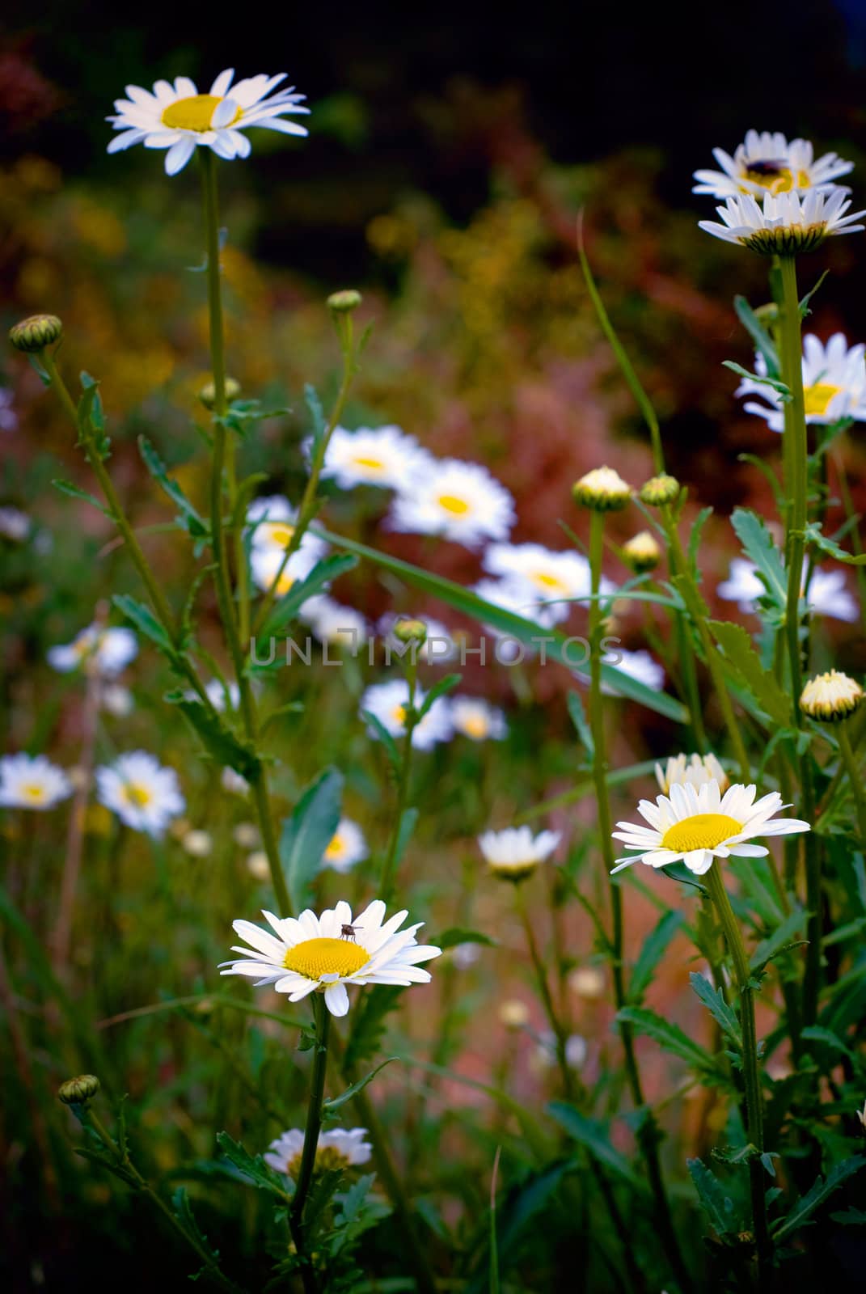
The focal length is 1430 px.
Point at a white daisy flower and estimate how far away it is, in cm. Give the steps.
Position in the image: (331, 953)
Edge pixels: (223, 963), (441, 950)
Size in the image = sqrt((441 - 223)^2 + (963 - 950)^2) = 218 px
Actual size: about 4.6 cm
Distance = focal length * actual size / size in the image = 1430 * 4.6 / 218 = 30.2 cm
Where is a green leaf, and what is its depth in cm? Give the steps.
Position in the image: (508, 624)
Edge pixels: (314, 528), (686, 717)
Size in the image = sqrt((686 - 314)^2 + (717 - 528)^2) = 417 px
Actual size: about 12.3 cm
Distance = focal length * actual size / size in the image = 1430 * 12.3 / 417 = 42.2 cm
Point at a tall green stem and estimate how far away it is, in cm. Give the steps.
Position in the image: (219, 527)
Edge pixels: (204, 149), (281, 915)
Size in the image = sqrt((281 - 204)^2 + (915 - 149)^2) = 770 px
Actual size: about 20.1 cm
Distance = focal length * actual size / size in the image = 1430 * 20.1 / 770 = 37.3 cm
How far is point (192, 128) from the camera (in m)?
0.357
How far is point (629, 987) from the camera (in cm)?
39.7
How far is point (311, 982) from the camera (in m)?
0.290
